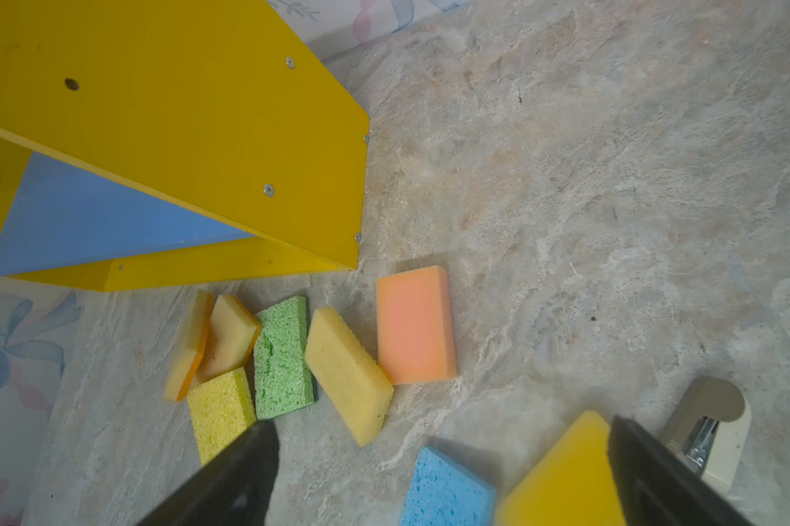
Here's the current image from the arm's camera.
(1) Measure the gap from the fingertips to the orange sponge at pixel [412, 294]. [centimeters] Number only.
Solution: 25.4
(2) To line the hand up with the yellow block at pixel [561, 511], how far left or right, and how far up or down in centimeters? Number only. Count left and down as positive.
Solution: [-8.8, +19.2]
(3) 40 cm forward along the gripper axis — would that still leave it short of the coarse sponge at pixel [283, 378]? Answer yes or no.
Solution: no
(4) Relative to where the hand is now, is the pale yellow sponge at pixel [356, 385] left or right?
Solution: left
(5) Align with the coarse sponge at pixel [283, 378]: left or right?
Solution: left
(6) would 10 cm of forward travel leave the gripper short of the pale yellow sponge at pixel [356, 385]
Answer yes or no.
Solution: yes
